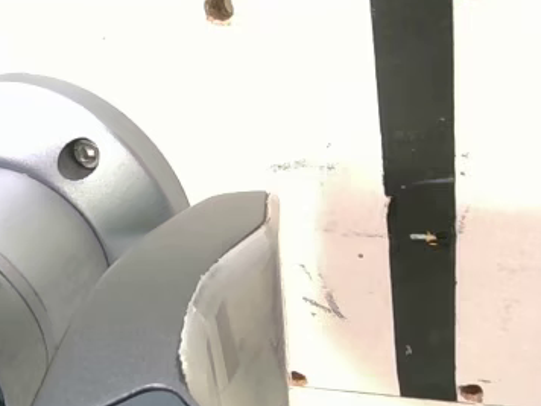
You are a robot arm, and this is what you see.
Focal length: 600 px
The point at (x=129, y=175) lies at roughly 184 mm from the camera.
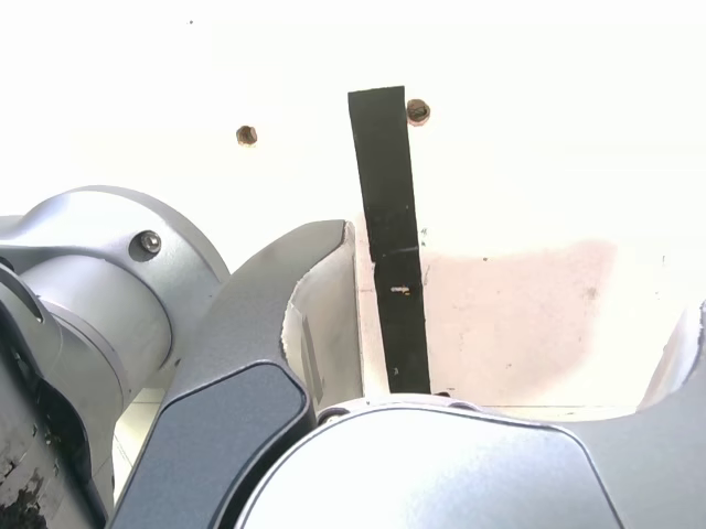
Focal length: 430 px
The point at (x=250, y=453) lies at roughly 61 mm from the camera.
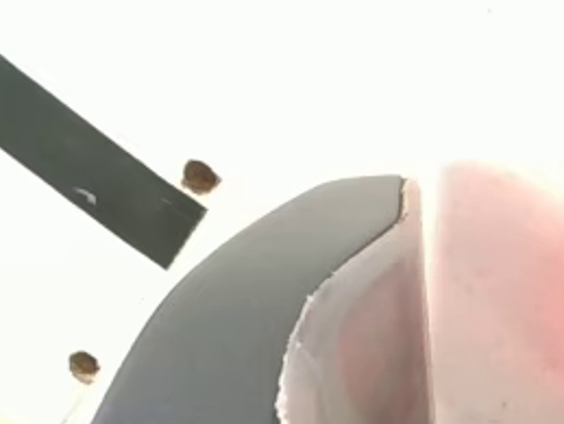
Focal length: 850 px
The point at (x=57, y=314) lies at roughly 211 mm from the camera.
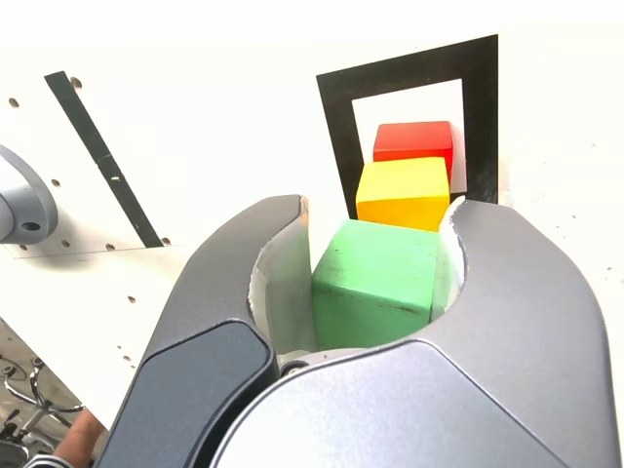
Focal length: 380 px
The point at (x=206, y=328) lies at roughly 73 mm from the camera.
